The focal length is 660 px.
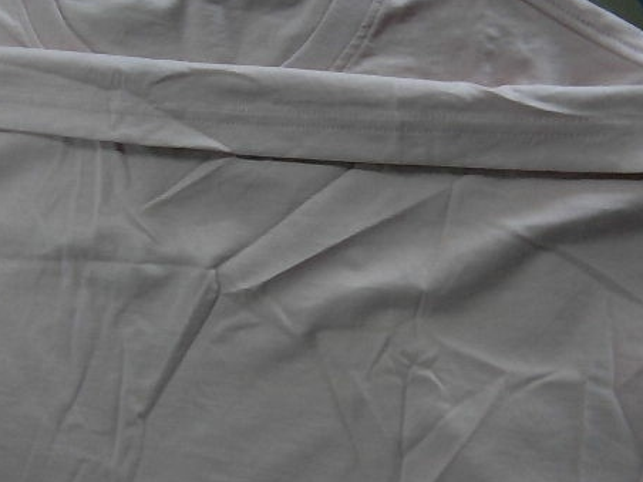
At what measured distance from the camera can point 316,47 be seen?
28.3 cm

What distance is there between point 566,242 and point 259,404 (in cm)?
14.2

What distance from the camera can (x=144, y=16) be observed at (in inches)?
11.86

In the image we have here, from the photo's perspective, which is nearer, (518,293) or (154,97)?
(518,293)

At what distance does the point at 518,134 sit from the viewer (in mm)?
261

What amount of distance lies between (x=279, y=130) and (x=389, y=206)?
0.191 feet

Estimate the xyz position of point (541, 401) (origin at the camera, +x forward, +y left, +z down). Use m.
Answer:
(0.257, -0.085, 0.062)

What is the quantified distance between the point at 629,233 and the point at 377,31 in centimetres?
12.9

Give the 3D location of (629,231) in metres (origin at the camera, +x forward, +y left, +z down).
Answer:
(0.252, -0.116, -0.004)

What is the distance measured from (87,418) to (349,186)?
0.525ft

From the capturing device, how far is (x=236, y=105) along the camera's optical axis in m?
0.289

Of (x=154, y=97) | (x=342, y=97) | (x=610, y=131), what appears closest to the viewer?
(x=610, y=131)

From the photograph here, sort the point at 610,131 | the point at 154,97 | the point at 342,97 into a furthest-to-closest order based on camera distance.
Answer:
the point at 154,97 > the point at 342,97 > the point at 610,131

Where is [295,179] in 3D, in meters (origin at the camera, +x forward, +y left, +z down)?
(0.282, 0.011, -0.026)

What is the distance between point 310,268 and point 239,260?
32 mm

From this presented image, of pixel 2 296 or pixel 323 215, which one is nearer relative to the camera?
pixel 323 215

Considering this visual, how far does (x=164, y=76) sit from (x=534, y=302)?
7.38 inches

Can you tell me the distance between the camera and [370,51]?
27.7cm

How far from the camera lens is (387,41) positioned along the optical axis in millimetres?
276

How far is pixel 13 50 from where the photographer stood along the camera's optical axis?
317mm

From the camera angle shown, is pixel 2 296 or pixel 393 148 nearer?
pixel 393 148

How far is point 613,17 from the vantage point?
0.839 ft

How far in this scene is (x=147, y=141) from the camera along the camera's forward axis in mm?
299
